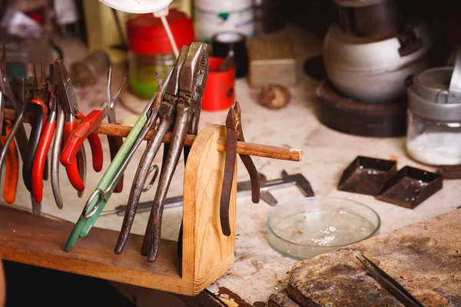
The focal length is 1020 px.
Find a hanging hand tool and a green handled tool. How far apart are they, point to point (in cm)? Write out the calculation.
Hanging hand tool: pixel (180, 133), depth: about 86.5 cm
Green handled tool: pixel (116, 169), depth: about 87.2 cm
Difference across the image: about 6.3 cm
Depth difference = 87.2 - 86.5 = 0.7 cm
Straight-line distance = sqrt(difference across the image^2 + depth difference^2) = sqrt(6.3^2 + 0.7^2) = 6.3 cm
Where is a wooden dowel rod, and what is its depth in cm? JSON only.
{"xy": [190, 139], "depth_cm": 87.5}
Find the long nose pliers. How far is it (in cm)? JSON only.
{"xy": [71, 126], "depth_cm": 91.2}
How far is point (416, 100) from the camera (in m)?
1.109
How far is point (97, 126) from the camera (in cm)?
89.4
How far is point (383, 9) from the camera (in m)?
1.172
